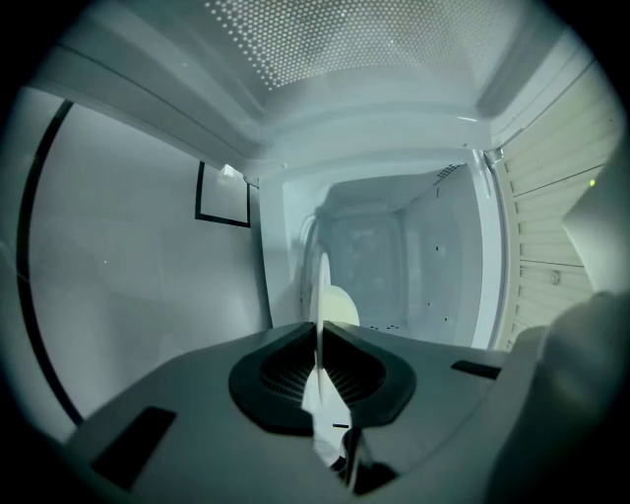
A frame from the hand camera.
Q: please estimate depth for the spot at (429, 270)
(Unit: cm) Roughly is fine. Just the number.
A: 23
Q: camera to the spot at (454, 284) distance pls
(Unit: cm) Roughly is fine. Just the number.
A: 17
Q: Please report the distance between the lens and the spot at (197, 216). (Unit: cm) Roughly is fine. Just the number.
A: 10
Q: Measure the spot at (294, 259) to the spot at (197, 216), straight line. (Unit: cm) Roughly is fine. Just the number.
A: 9
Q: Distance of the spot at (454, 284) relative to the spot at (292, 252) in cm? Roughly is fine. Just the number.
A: 23
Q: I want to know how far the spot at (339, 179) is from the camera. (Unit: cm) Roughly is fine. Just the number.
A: 14
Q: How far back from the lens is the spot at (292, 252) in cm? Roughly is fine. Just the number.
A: 14
